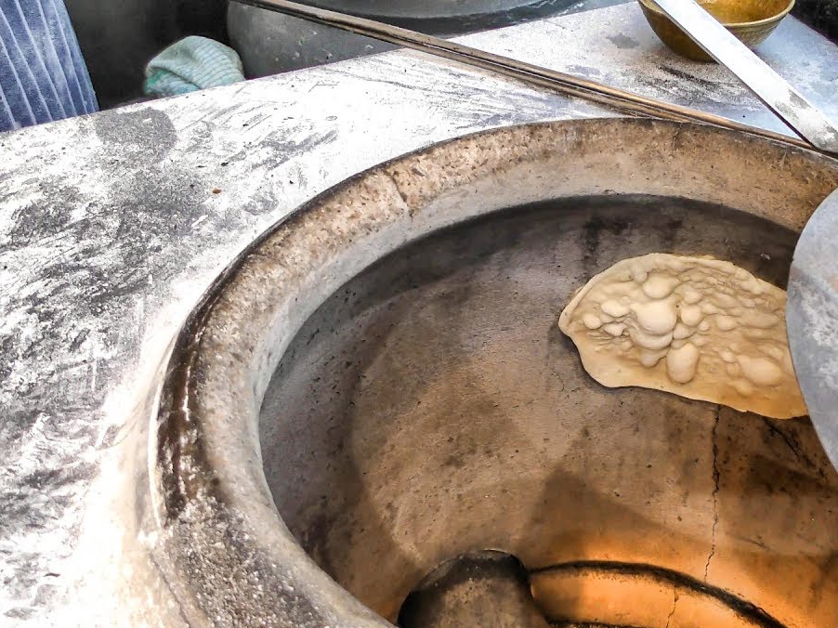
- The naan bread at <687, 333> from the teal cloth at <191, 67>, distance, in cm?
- about 85.4 cm
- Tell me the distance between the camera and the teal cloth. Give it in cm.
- about 146.6 cm
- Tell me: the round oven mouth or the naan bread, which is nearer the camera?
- the round oven mouth
